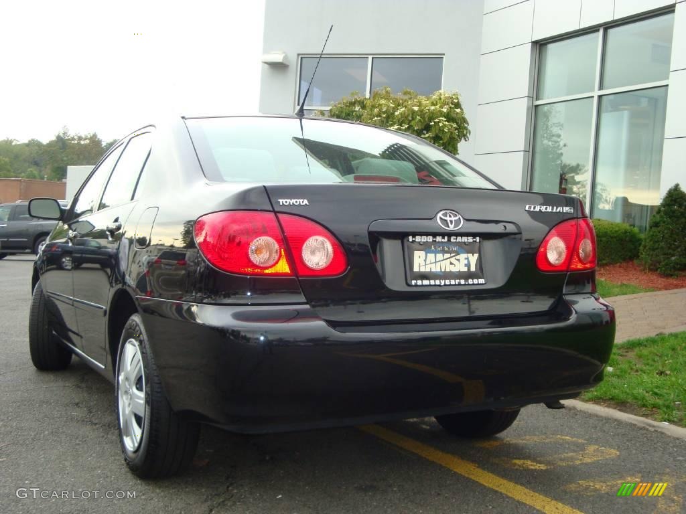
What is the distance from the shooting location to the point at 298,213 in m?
2.62

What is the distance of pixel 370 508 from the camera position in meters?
2.85

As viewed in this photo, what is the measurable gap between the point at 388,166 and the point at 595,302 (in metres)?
1.12

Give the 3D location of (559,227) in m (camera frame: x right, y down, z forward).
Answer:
(0.90, -0.12, 3.06)

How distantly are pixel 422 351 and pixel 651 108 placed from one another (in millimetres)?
10934

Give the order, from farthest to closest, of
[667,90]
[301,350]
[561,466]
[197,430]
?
[667,90]
[561,466]
[197,430]
[301,350]

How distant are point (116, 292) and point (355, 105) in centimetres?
1114

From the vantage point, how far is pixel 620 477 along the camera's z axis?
333 cm

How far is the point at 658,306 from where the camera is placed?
809 cm

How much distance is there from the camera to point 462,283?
276 centimetres

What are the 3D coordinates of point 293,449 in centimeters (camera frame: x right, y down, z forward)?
(-24, 93, 356)

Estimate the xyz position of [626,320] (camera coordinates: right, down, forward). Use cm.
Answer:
(283, 63, 734)

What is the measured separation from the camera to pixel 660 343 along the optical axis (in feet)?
19.7

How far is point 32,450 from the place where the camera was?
3.51 metres

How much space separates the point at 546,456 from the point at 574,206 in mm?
1284

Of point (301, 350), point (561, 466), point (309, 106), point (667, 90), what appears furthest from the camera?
point (309, 106)

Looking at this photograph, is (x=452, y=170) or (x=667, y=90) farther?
(x=667, y=90)

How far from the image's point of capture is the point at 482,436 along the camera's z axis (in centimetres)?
386

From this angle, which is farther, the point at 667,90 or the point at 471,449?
the point at 667,90

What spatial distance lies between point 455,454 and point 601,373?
89cm

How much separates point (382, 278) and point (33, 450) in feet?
6.60

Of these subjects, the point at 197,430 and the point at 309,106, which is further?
the point at 309,106

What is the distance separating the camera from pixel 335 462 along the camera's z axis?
3400 mm
